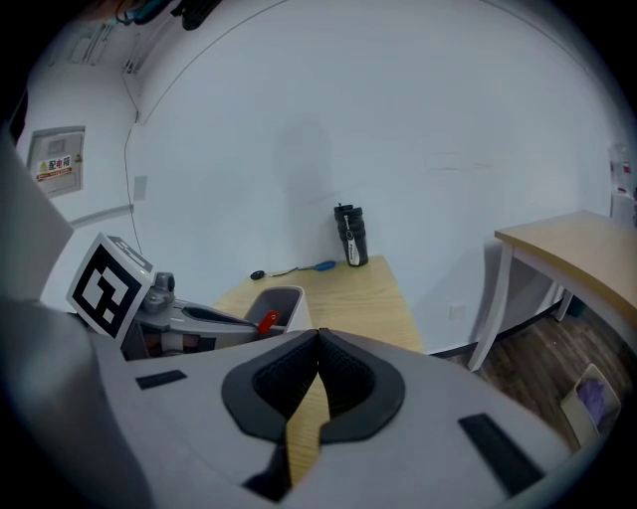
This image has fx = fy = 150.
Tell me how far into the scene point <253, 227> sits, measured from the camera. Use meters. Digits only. 0.572
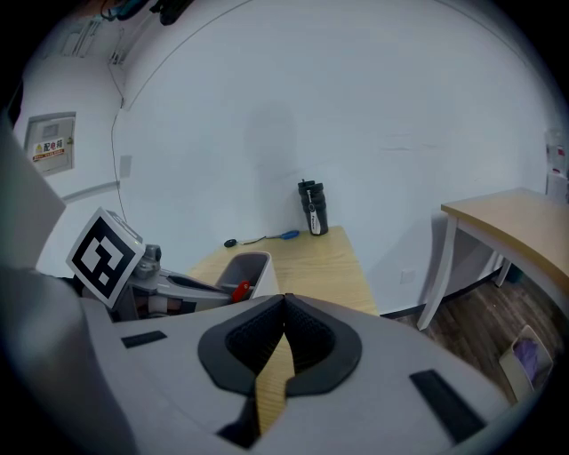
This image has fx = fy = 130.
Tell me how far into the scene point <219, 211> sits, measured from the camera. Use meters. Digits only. 0.604
